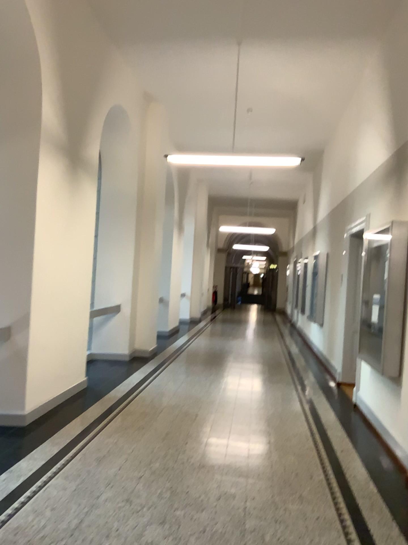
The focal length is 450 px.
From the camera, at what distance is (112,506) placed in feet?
9.77

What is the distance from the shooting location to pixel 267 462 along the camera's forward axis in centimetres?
384

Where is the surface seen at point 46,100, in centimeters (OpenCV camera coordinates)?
(-156, -169, 449)

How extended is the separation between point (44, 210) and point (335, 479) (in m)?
3.62

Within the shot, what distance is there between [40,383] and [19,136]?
248 cm

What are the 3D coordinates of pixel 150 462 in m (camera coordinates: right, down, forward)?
(-0.44, 1.55, 3.70)

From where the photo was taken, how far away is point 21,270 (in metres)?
4.41

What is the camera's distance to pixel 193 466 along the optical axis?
3.67 metres

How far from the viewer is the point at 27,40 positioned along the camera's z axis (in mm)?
4250

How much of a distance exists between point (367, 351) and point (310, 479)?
1768mm

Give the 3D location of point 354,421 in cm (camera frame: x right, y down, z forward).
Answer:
(162, 163, 491)

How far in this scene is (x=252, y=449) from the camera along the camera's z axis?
409 cm

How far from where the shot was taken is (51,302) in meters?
4.83

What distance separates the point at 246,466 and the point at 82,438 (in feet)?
4.88

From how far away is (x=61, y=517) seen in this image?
2.82 m

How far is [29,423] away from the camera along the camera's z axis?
4.51 metres
